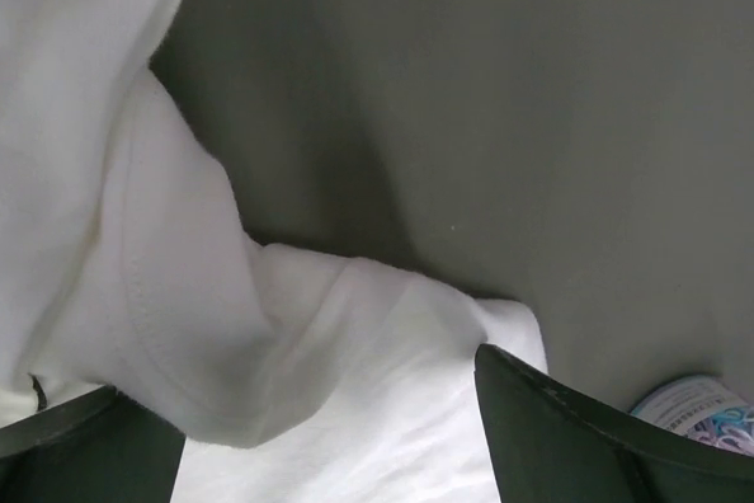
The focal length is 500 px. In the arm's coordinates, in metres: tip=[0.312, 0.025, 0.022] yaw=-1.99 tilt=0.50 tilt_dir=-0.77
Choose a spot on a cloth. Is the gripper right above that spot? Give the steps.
Cloth: at (100, 263)
Going straight down, the gripper lands at: (335, 355)
Offset right in the picture ≈ -0.051 m
Offset up in the picture ≈ 0.044 m
Picture right, in the arm's axes = (cos(yaw), sin(yaw)) = (cos(-1.99), sin(-1.99)) = (-0.407, -0.913)
Picture up, in the arm's axes = (-sin(yaw), cos(yaw)) = (0.913, -0.407)
Move = offset right · picture right + offset up · picture up = -0.051 · (-0.407, -0.913) + 0.044 · (0.913, -0.407) = (0.061, 0.029) m
Goal = tip + move = (0.312, 0.025) + (0.061, 0.029) = (0.373, 0.054) m
Length of the move = √(0.061² + 0.029²) = 0.068 m
Lined up (within 0.02 m)? 0.068 ≥ 0.02, so no
